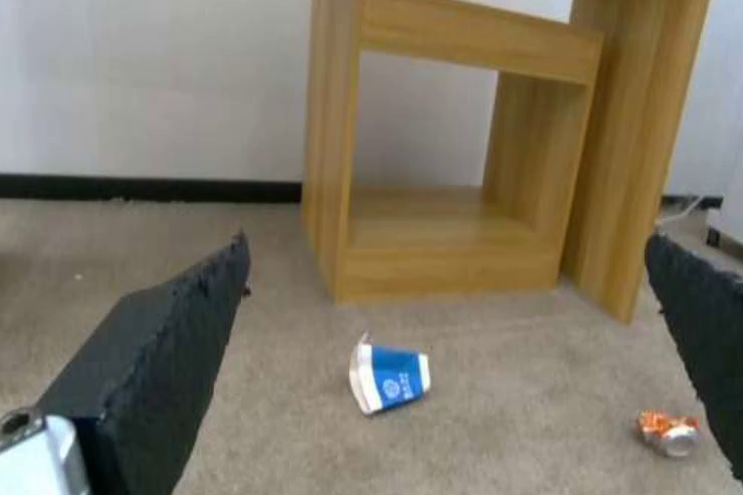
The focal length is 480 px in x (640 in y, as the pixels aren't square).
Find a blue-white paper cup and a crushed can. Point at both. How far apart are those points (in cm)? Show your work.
Blue-white paper cup: at (391, 379), depth ≈ 75.7 cm
Crushed can: at (669, 433), depth ≈ 75.1 cm
Offset in the image plane ≈ 44.2 cm
Depth offset = 75.7 - 75.1 = 0.6 cm
Distance = sqrt(offset in the image plane^2 + depth offset^2) = sqrt(44.2^2 + 0.6^2) = 44.2 cm
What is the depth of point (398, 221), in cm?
116.4
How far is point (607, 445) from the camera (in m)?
0.775
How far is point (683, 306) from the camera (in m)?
0.108
